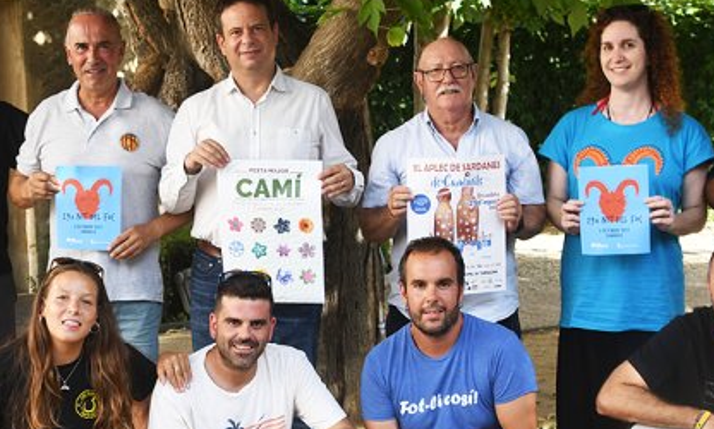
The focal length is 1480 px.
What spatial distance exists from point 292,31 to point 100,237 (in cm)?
208

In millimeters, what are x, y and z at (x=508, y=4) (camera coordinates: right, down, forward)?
(1326, -1835, 13067)

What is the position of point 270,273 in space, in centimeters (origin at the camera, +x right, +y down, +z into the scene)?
(-31, 21, 519)

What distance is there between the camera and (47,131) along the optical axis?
18.0 feet

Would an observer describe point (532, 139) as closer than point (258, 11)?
No

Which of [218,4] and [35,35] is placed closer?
[218,4]

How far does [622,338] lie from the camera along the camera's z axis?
5155 millimetres

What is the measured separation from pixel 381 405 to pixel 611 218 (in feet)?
3.40

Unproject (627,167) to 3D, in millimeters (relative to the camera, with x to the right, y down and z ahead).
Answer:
(919, -159, 5069)

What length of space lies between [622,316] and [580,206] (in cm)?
41

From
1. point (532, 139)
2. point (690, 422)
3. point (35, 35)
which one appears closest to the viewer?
point (690, 422)

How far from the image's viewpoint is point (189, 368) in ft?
15.7

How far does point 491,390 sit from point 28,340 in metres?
1.53

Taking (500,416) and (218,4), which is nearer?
(500,416)

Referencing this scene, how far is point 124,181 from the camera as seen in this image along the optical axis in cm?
542

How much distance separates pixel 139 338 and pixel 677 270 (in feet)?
6.47

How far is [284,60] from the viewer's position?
6.89 m

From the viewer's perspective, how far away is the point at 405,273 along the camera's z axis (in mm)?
4781

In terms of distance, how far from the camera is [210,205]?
17.5ft

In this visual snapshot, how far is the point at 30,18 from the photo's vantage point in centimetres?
1016

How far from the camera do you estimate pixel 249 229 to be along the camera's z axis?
17.0ft

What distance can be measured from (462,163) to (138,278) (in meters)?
1.26

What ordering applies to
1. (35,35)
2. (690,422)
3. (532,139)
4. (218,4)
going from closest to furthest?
(690,422)
(218,4)
(35,35)
(532,139)
